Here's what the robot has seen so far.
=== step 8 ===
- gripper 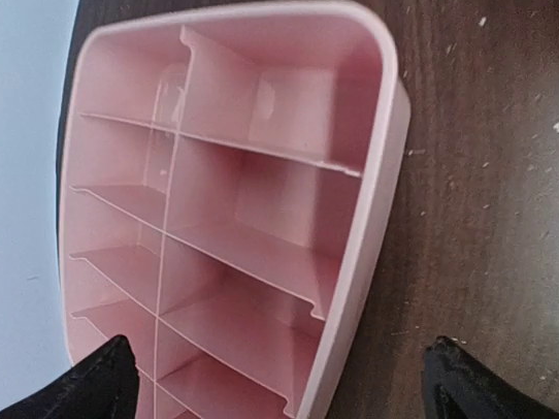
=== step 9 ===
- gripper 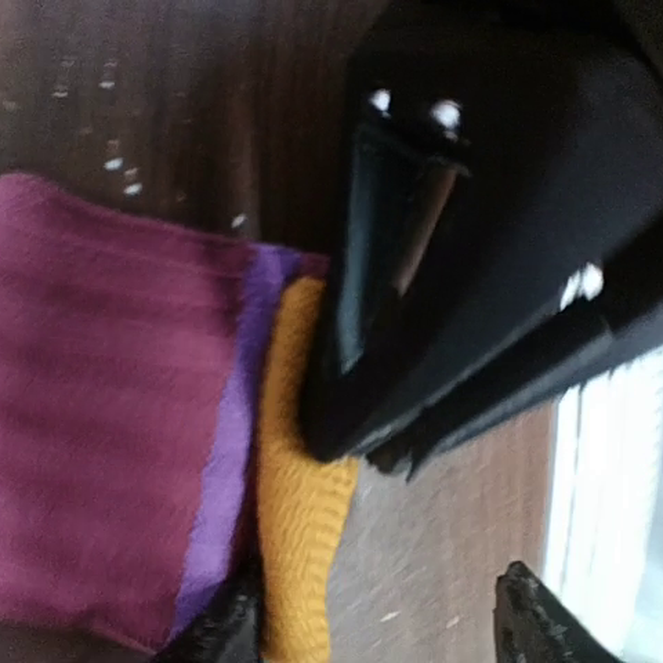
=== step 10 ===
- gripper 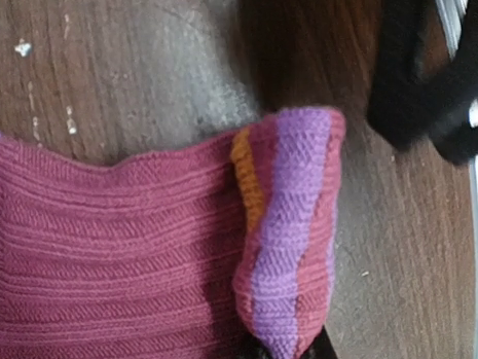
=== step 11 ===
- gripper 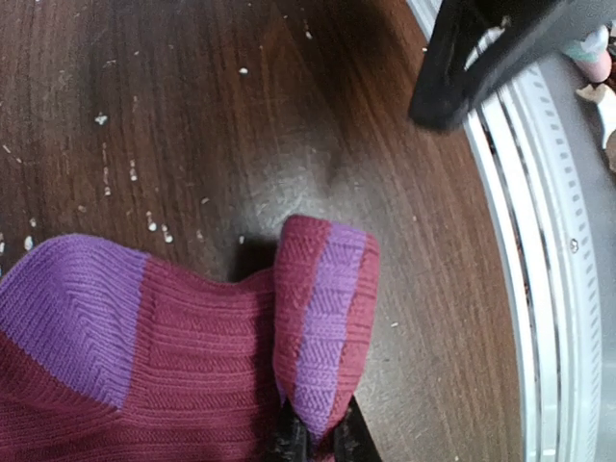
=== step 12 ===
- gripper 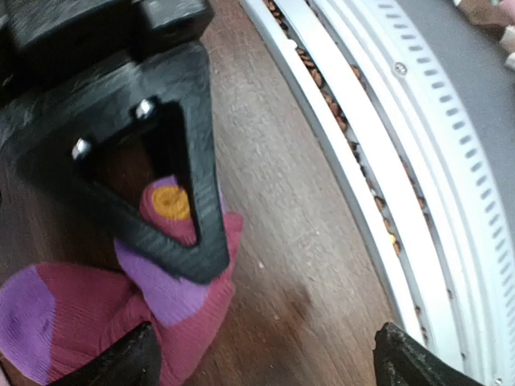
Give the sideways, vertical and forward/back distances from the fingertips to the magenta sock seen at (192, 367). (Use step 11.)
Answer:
The magenta sock seen at (192, 367) is 3.5 cm to the left, 2.1 cm up and 0.4 cm back.
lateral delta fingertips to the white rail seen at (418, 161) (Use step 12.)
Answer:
Just about 9.5 cm to the right.
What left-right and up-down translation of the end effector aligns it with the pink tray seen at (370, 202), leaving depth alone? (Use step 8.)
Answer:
Move 3.1 cm to the right and 3.3 cm up to align with the pink tray seen at (370, 202).
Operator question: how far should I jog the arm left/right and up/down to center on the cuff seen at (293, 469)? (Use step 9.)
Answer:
1.8 cm to the left and 3.0 cm up to line up with the cuff seen at (293, 469).
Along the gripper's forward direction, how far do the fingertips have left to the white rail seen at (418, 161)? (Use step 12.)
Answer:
Something like 8.6 cm.
